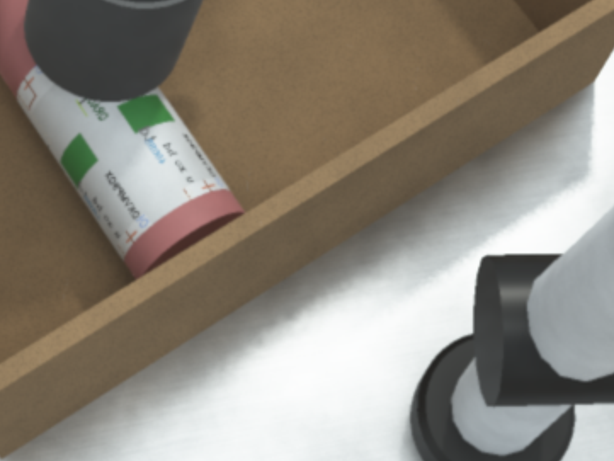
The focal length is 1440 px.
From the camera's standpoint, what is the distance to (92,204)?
2.494 feet

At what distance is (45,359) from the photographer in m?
0.657

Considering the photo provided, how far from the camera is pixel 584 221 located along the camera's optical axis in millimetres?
825

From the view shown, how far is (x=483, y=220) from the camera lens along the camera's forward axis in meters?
0.821

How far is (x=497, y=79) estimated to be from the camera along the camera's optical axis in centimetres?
71.7

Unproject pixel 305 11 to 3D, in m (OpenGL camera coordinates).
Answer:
(-0.001, 0.130, -0.853)

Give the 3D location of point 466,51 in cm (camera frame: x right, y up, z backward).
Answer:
(9.5, 10.6, -85.2)

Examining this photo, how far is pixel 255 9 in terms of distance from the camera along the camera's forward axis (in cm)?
85.1

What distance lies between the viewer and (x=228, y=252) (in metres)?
0.686

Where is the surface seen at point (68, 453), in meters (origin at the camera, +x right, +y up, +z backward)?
(-0.123, -0.115, -0.764)

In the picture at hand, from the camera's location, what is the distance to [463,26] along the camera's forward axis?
85.7 cm

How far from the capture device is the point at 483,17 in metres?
0.860
